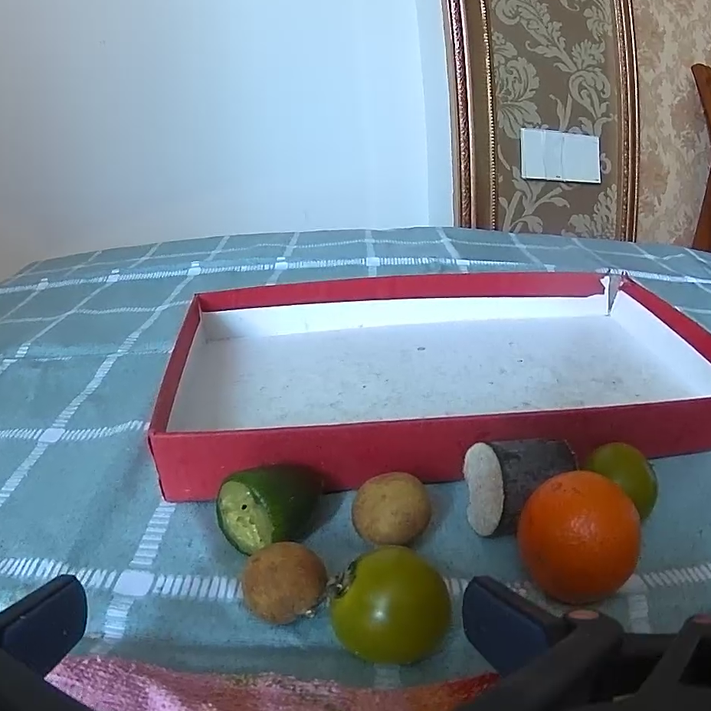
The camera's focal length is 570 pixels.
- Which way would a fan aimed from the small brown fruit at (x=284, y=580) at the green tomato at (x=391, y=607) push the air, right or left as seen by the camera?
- right
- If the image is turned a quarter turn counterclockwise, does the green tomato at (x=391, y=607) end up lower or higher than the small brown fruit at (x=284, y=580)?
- higher
